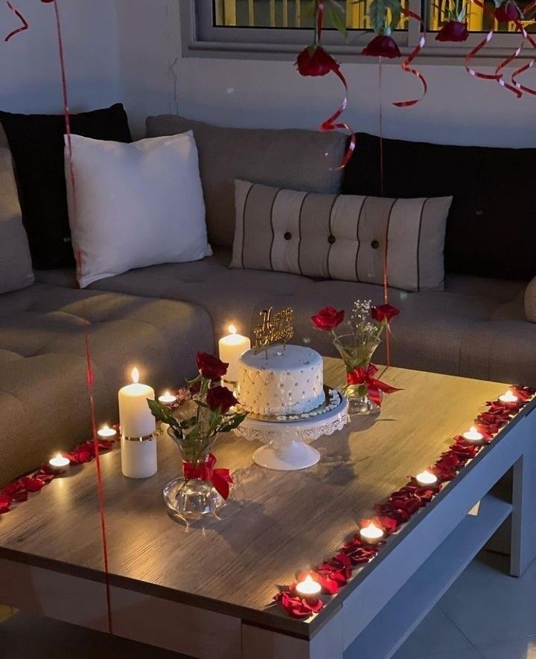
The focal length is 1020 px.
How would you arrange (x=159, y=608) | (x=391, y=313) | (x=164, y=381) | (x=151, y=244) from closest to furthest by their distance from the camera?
(x=159, y=608) < (x=391, y=313) < (x=164, y=381) < (x=151, y=244)

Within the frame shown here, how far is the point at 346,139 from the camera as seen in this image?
330 centimetres

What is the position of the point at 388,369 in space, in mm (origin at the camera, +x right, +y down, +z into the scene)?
(290, 96, 2455)

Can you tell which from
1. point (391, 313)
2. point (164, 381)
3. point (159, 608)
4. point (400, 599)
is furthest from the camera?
point (164, 381)

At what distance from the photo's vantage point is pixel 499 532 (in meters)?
2.39

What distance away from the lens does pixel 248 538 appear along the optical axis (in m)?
1.67

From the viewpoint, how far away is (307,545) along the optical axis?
5.42 feet

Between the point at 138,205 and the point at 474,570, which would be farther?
the point at 138,205

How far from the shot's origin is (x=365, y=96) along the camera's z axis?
3.43 meters

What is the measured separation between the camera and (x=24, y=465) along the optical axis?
2.17m

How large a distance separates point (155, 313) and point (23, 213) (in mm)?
695

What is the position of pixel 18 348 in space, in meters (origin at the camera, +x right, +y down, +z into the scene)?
(-0.61, 0.05, 2.49)

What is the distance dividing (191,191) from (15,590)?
1.81 metres

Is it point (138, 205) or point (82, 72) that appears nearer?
point (138, 205)

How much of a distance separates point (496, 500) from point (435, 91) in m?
1.54

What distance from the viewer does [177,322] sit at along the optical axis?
272 centimetres

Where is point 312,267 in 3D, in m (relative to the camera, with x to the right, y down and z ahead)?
(0.13, -0.19, 3.09)

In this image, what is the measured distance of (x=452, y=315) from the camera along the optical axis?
269 centimetres

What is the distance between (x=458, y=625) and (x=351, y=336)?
2.50 ft

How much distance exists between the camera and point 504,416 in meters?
2.14

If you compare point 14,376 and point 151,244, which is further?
point 151,244

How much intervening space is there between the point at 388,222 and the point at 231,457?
1.20 m

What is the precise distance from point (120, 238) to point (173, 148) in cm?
37
